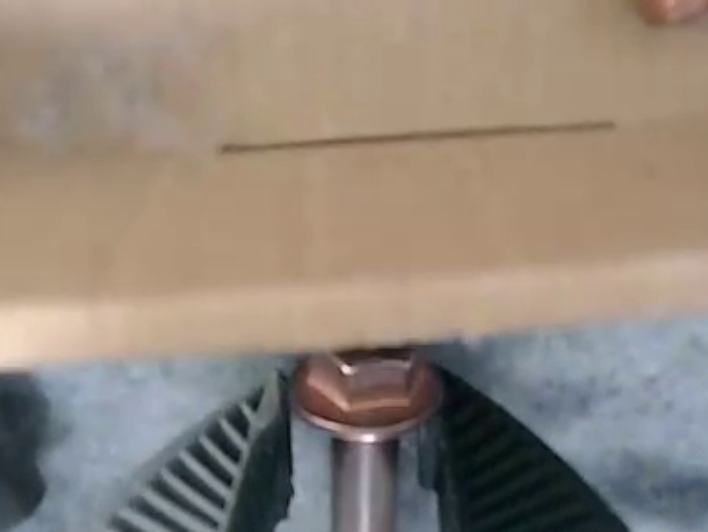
> what depth is the spot at pixel (643, 59) at
About 10.0 cm.
> what is distance of the copper bolt at (365, 505) to the camera
About 11.6 cm.
> Compute the depth of the spot at pixel (265, 487) in camera coordinates.
Somewhere near 10.6 cm.
> What distance separates the spot at pixel (587, 396) from the copper bolt at (365, 505)?
I'd say 3.8 cm.
> Estimate depth: the spot at pixel (462, 440).
Looks like 10.8 cm.
> Taking the spot at pixel (245, 463) as the reference, how far behind it is the spot at pixel (587, 396) in depth?
By about 2.3 cm.
